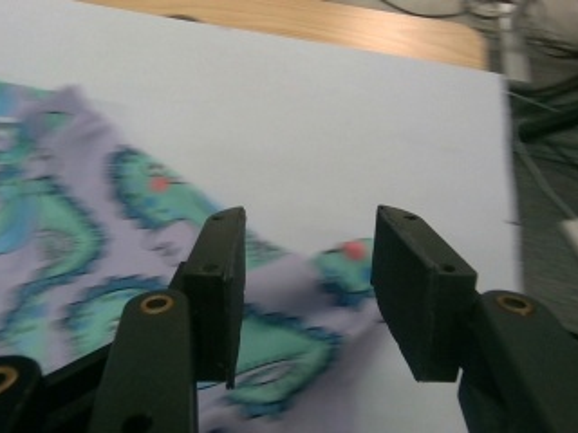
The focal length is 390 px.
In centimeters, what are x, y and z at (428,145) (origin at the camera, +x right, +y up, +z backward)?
(8.0, 4.1, -22.9)

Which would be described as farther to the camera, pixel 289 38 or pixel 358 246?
pixel 289 38

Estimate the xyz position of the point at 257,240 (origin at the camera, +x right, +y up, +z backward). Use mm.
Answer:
(-15, -11, -185)

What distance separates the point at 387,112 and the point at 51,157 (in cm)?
18.8

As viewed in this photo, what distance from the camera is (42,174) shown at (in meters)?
0.184

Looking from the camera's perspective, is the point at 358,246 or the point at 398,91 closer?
the point at 358,246

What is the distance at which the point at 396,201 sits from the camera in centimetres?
20.5

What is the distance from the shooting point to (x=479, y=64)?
0.991 ft

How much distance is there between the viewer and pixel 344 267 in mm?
177

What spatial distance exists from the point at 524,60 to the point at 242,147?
1.444m

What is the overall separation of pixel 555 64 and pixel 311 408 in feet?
5.138

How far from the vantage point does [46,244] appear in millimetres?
167

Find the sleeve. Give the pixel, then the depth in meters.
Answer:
(280,347), 0.156 meters

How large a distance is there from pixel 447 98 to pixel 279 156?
0.119 metres

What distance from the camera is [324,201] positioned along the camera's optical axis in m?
0.203

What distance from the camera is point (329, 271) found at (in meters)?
0.175

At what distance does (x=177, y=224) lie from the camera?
18.4cm

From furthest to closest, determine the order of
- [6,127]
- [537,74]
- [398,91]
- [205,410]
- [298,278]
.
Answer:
1. [537,74]
2. [398,91]
3. [6,127]
4. [298,278]
5. [205,410]
